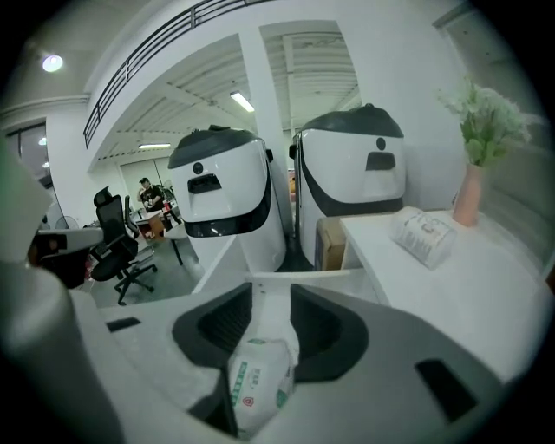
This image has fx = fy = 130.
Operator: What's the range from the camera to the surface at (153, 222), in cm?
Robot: 204.7
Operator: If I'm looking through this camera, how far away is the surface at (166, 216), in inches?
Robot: 47.0
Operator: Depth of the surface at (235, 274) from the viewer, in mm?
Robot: 265
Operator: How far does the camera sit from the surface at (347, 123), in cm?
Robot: 39.5
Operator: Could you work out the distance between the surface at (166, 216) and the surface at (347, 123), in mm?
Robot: 1682
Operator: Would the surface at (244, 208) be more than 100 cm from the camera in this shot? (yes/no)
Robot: no
